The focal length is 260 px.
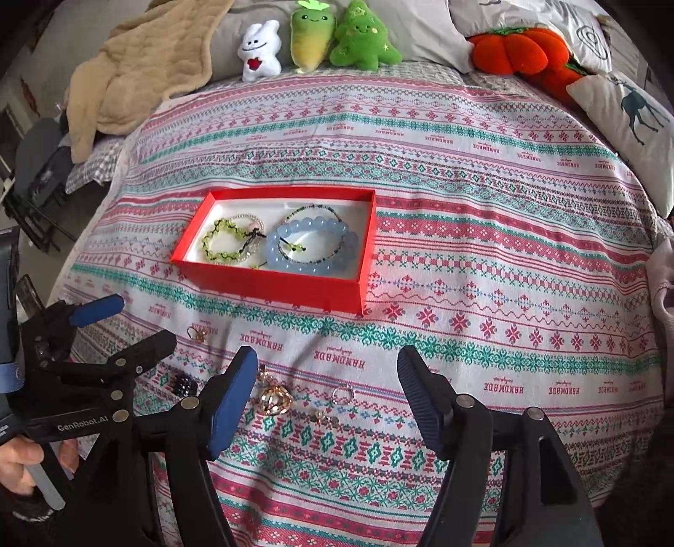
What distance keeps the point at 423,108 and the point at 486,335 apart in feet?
1.121

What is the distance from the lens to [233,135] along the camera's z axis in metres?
0.393

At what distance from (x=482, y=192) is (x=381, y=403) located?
25.5 centimetres

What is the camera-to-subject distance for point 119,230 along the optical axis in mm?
317

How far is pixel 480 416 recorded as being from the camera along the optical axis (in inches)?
2.51

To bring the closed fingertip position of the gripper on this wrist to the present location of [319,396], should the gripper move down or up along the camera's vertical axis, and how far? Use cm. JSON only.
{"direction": "down", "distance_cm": 5.4}

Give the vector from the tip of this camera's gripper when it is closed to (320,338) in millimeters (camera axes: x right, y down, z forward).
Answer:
(-9, 9, 81)

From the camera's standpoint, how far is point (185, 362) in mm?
222

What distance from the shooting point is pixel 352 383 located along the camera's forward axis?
0.633 ft

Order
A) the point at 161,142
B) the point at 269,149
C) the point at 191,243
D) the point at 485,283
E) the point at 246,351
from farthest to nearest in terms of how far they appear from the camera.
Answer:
the point at 161,142 → the point at 269,149 → the point at 191,243 → the point at 485,283 → the point at 246,351

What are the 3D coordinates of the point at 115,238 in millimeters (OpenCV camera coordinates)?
(-355, -75, 314)

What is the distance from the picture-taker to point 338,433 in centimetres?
17.4

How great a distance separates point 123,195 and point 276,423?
509 mm

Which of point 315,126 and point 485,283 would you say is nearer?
point 485,283

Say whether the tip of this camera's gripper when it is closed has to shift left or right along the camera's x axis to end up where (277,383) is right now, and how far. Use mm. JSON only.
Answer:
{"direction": "left", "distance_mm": 46}

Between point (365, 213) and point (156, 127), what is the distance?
0.641 m

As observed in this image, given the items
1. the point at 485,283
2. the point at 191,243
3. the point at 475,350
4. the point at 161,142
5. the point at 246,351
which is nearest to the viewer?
the point at 246,351

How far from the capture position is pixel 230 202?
0.851ft

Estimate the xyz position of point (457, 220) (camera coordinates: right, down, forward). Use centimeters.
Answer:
(13.3, -6.6, 24.1)

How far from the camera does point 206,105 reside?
1.387ft

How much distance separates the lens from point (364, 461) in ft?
0.514

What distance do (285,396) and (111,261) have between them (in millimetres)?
334

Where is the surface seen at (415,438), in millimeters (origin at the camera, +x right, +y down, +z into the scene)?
(66, 120, 166)

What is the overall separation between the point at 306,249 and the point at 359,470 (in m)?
0.184

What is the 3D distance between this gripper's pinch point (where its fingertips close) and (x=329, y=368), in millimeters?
79

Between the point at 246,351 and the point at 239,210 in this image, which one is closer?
the point at 246,351

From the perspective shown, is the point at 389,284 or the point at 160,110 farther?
the point at 160,110
